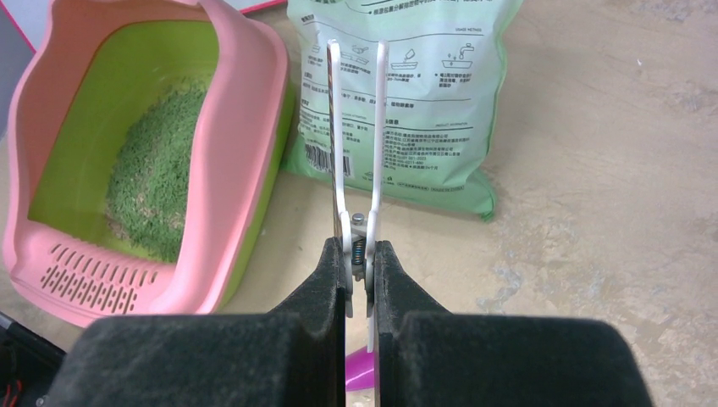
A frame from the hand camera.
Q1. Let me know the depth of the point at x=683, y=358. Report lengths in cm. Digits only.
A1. 33.0

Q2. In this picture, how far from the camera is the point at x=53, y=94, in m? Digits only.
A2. 0.414

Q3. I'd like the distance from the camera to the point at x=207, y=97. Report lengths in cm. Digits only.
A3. 32.0

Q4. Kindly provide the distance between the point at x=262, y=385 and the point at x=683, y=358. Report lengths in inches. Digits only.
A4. 17.3

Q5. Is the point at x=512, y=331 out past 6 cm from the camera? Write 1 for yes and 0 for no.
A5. 0

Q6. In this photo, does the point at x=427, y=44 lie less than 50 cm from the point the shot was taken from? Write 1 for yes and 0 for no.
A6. 1

